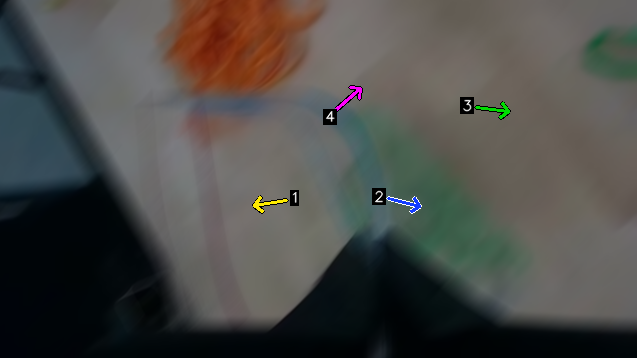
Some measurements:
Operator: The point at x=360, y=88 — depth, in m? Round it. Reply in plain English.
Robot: 0.27 meters.
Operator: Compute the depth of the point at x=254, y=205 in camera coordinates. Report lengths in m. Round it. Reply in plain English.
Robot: Roughly 0.31 meters from the viewpoint.
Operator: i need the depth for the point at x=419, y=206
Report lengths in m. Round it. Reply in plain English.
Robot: The camera is 0.26 meters from the point at x=419, y=206.
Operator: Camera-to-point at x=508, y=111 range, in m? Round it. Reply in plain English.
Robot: I'd estimate 0.23 meters.
